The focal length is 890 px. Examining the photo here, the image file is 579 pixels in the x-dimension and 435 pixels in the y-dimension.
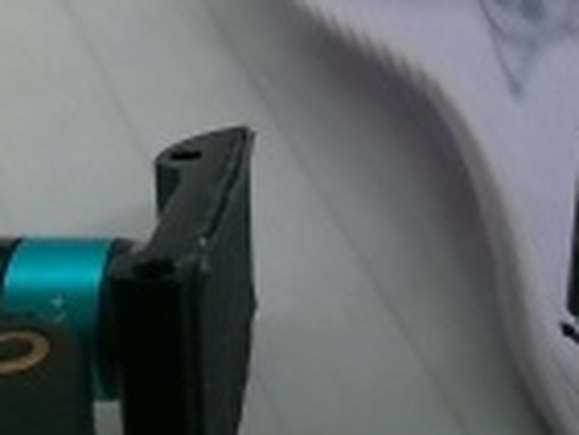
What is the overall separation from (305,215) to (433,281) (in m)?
0.019

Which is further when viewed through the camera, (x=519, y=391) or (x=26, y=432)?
(x=519, y=391)

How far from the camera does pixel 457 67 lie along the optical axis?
0.410ft

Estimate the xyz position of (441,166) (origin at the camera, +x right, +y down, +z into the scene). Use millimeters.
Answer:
(21, -7, 122)

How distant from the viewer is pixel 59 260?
3.05 inches

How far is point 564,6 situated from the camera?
0.147 meters

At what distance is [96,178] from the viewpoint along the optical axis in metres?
0.118

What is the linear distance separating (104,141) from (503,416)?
0.207ft

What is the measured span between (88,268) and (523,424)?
6.2 centimetres

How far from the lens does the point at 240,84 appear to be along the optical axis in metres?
0.130

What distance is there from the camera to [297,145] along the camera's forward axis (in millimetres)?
127

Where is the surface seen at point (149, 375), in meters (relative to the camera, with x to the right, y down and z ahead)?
(-0.011, 0.012, 0.071)

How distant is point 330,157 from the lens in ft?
0.416

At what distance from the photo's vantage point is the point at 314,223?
0.121 meters

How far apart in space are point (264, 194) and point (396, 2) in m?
0.043

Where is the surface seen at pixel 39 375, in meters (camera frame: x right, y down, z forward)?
(-0.018, 0.011, 0.065)

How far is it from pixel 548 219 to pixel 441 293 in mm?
17

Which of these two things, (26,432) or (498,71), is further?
(498,71)

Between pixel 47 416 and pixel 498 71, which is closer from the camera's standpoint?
pixel 47 416

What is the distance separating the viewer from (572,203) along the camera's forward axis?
0.380 ft
